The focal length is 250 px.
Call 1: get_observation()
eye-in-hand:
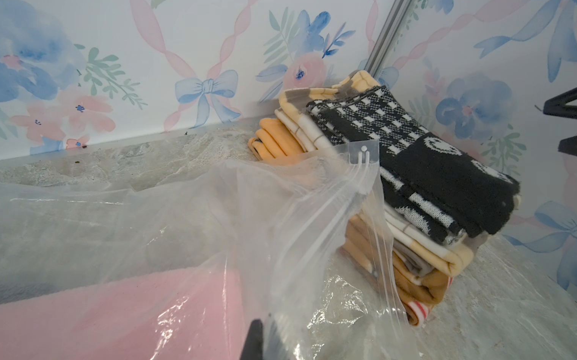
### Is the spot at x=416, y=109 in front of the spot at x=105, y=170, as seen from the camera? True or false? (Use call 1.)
false

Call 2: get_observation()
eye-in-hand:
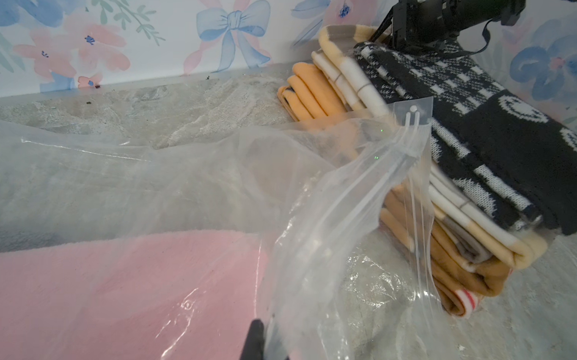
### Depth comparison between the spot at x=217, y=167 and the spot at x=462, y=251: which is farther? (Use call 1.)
the spot at x=217, y=167

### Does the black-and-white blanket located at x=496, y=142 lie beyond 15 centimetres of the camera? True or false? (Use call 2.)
true

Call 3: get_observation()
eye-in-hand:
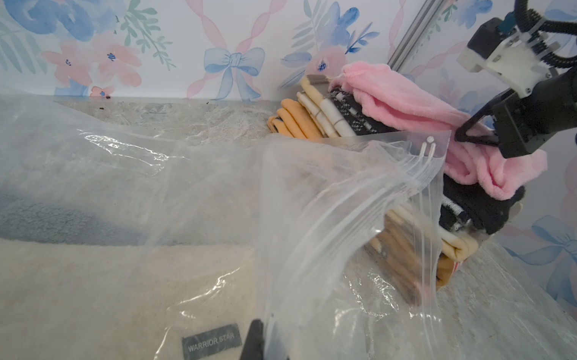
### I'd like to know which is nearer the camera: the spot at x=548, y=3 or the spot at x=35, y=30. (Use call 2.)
the spot at x=35, y=30

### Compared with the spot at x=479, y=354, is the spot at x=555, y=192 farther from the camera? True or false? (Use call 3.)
true

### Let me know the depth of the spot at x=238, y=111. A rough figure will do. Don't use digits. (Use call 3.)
fifty-seven centimetres

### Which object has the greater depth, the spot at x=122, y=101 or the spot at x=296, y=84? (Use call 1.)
the spot at x=296, y=84

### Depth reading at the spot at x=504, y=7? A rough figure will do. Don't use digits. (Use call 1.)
fifty-six centimetres

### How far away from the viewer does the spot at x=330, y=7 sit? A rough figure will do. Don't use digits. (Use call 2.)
fifty-five centimetres

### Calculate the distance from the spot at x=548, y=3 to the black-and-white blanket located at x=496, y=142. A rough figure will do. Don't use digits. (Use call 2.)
thirty-nine centimetres

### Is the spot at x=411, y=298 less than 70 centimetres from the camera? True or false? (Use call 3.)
true

